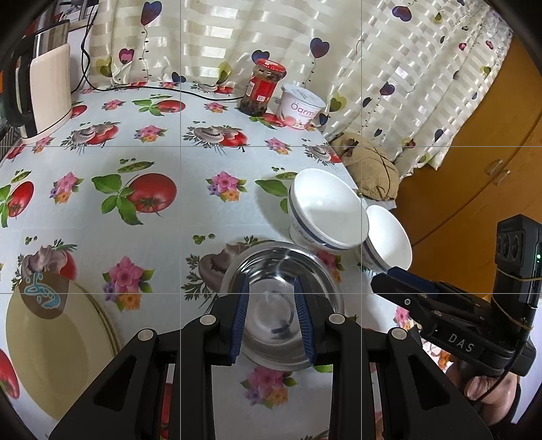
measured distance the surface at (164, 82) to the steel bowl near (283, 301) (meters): 0.577
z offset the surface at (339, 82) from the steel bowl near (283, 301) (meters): 0.217
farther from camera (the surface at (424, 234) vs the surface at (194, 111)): surface at (424, 234)
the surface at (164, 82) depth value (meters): 0.400
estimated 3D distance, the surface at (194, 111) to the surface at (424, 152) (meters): 0.865
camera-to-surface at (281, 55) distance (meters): 0.404
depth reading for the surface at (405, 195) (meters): 0.869
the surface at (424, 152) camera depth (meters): 0.659
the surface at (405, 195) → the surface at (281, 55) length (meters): 0.849
